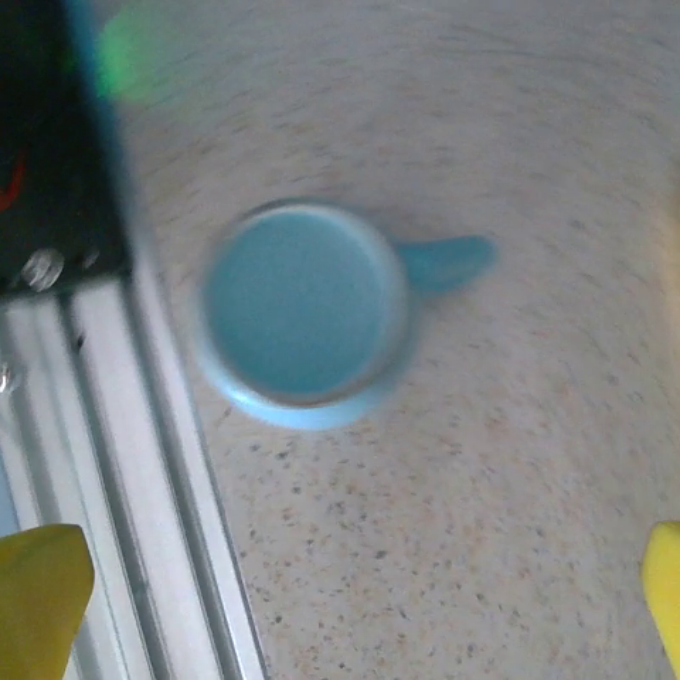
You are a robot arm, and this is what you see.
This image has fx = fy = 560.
Taking the point where the gripper's fingers meet when closed as the origin, give the x, y, z location of the light blue mug in mm along the camera axes, x right, y down, z forward.
(-14, -47, 59)

